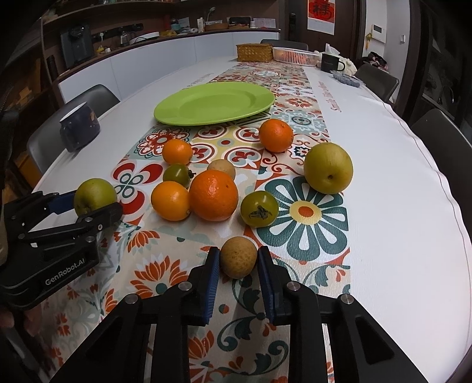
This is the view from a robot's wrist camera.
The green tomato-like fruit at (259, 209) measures 2.9 cm across.
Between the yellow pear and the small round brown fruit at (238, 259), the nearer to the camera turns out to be the small round brown fruit.
